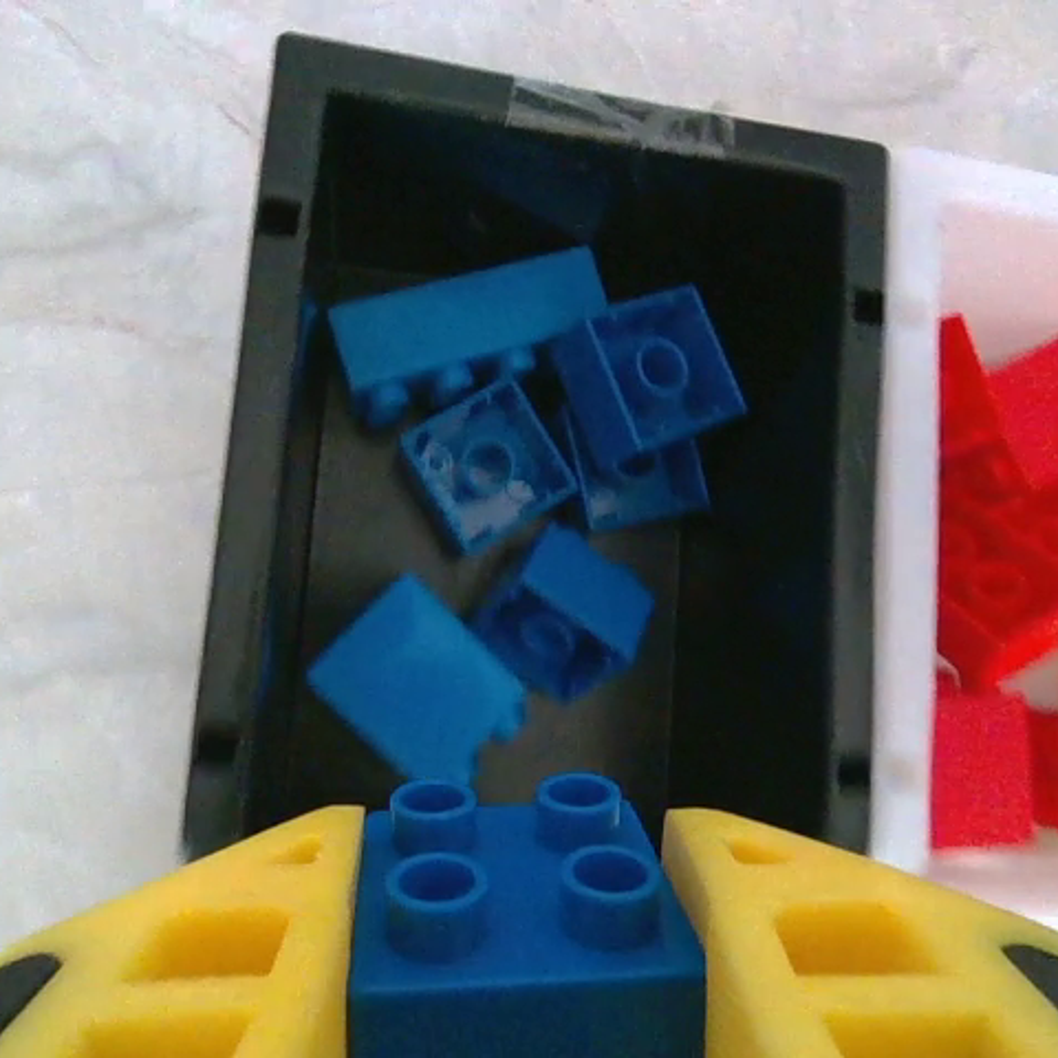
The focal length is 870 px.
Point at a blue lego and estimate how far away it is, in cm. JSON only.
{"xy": [523, 931], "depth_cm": 6.8}
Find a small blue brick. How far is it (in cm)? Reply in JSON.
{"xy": [490, 468], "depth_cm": 20.9}
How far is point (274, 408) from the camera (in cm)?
14.4
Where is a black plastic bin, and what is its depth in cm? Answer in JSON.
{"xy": [411, 170], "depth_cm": 17.3}
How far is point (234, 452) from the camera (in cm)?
14.2
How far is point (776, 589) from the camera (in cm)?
18.1
